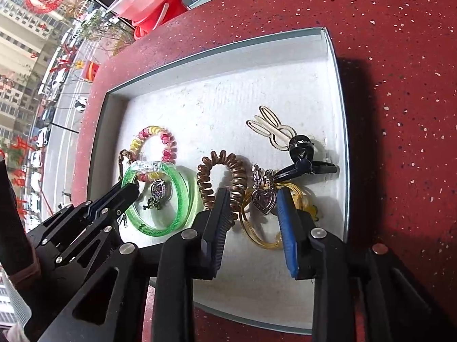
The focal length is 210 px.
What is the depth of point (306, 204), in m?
0.134
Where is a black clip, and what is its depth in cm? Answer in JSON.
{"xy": [300, 147], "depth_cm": 12.8}
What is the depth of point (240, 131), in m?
0.175
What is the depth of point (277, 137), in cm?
16.1
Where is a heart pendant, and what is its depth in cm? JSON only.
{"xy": [264, 199], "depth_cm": 14.5}
